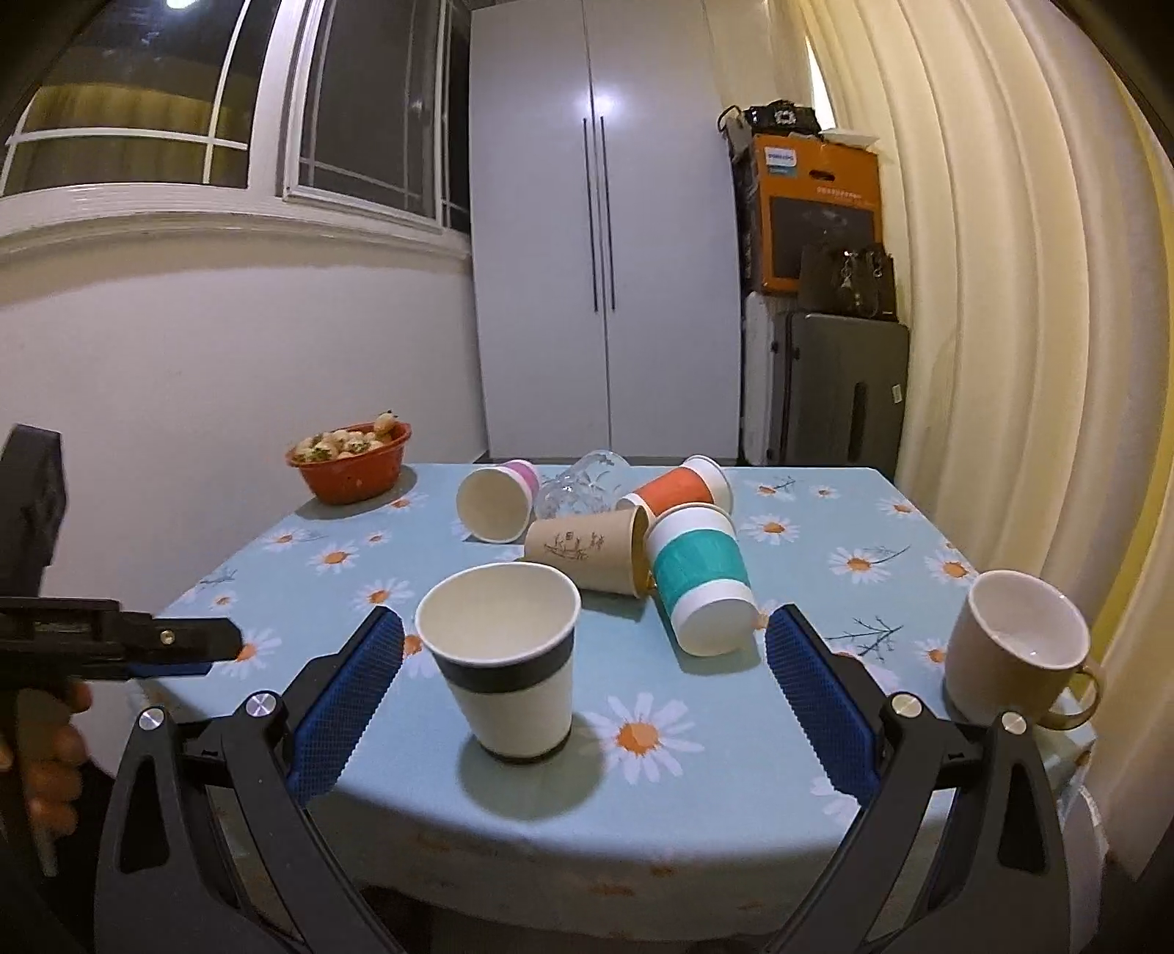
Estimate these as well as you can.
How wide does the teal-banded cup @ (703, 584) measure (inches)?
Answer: 2 inches.
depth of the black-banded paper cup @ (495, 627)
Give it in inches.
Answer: 8 inches.
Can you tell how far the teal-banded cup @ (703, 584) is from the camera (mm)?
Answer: 262 millimeters.
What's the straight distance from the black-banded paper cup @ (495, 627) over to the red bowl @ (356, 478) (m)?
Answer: 0.40 meters.
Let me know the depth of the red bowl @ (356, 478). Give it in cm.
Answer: 52 centimeters.
